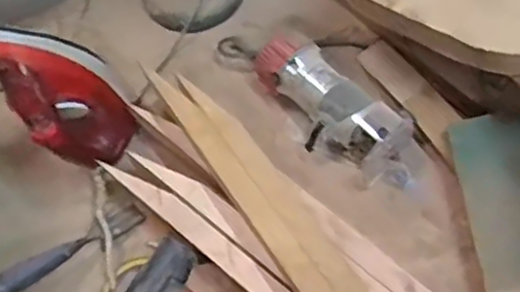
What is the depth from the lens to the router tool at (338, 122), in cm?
80.3
